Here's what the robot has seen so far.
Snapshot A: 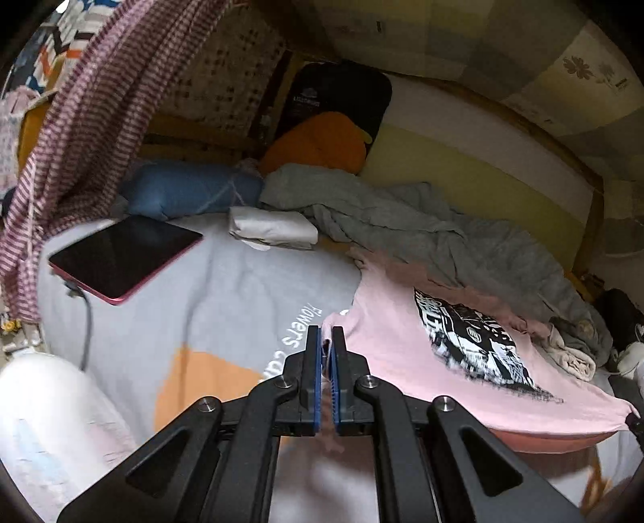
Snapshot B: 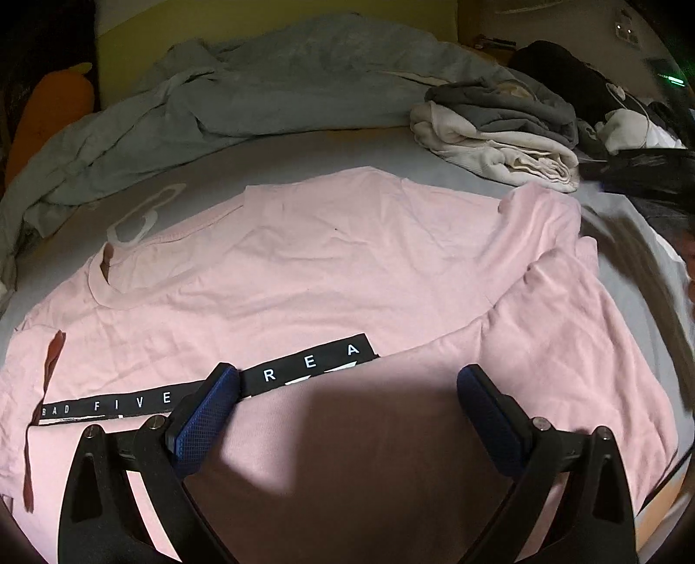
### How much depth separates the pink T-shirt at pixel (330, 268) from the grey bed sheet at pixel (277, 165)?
12.9 centimetres

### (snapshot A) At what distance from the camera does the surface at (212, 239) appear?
42.3 centimetres

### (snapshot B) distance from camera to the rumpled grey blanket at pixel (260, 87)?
32.1 centimetres

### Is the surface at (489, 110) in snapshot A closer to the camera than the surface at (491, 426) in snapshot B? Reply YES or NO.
NO

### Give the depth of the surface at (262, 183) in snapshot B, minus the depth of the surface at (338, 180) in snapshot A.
-58.2 centimetres

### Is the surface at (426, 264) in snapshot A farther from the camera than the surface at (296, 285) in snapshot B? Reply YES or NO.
YES

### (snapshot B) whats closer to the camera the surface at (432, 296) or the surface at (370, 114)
the surface at (432, 296)

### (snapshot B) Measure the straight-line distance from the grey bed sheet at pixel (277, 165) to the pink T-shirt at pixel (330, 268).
19.6 centimetres

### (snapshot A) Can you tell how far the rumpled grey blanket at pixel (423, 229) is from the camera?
76.6 centimetres

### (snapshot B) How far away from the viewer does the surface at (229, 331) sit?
12.2 centimetres

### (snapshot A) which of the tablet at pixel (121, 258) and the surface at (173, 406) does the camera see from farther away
the tablet at pixel (121, 258)

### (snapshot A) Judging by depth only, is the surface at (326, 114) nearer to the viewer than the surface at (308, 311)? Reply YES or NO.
NO

